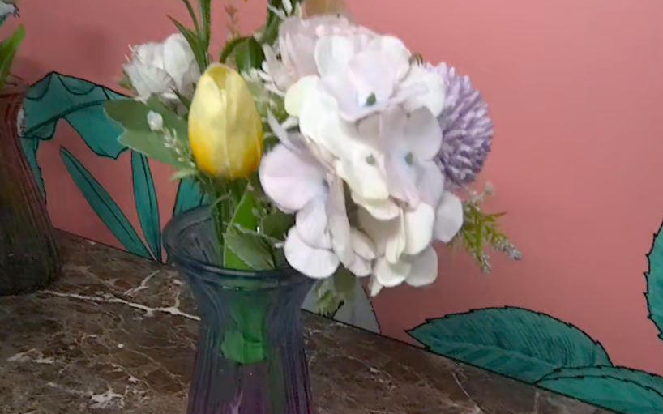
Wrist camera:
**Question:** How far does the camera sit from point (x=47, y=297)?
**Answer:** ~66.0 centimeters

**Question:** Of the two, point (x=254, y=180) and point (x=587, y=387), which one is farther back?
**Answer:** Point (x=587, y=387)

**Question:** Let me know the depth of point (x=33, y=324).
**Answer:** ~60.6 centimeters

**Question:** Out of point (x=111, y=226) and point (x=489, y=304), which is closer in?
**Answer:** Point (x=489, y=304)

